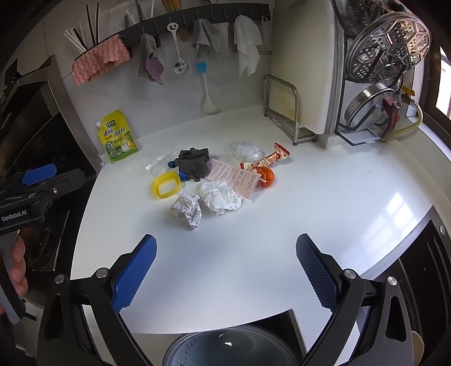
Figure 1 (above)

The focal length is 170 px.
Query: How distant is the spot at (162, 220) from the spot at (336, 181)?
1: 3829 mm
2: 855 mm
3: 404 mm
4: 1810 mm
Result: 3
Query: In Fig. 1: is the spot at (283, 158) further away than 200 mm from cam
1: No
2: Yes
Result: 2
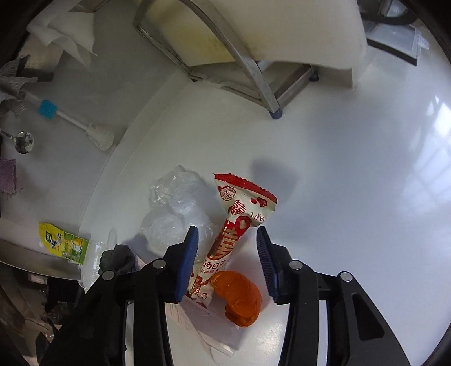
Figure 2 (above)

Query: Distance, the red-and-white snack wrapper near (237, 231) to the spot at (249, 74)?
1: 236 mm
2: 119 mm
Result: 2
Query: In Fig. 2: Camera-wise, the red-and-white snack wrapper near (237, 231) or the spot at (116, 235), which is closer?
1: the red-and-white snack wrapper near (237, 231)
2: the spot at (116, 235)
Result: 1
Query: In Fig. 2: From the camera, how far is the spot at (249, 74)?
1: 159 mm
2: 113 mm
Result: 2
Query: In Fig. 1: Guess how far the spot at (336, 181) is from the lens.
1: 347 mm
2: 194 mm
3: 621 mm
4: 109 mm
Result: 1
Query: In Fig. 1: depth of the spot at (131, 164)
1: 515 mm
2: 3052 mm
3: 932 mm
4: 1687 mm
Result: 1
